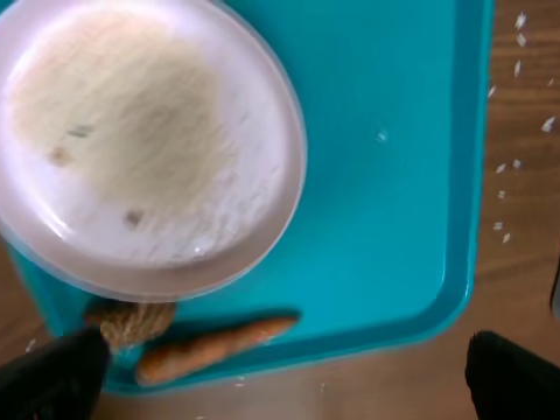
In the real scene, the orange carrot located at column 215, row 348 and pixel column 110, row 315 are separated by 3 inches, point to point.
From pixel column 114, row 83 to pixel column 553, row 107 it is 11 inches.
Measured from the camera, the closer of pixel column 394, row 152 and pixel column 114, row 83 is pixel column 114, row 83.
The orange carrot located at column 215, row 348 is at a depth of 11 inches.
Pixel column 201, row 56 lies at roughly 8 inches from the camera.
Measured from the camera, the farther of pixel column 439, row 309 and pixel column 553, row 107 is pixel column 439, row 309.
Relative to the camera, pixel column 181, row 313 sits at a depth of 11 inches.
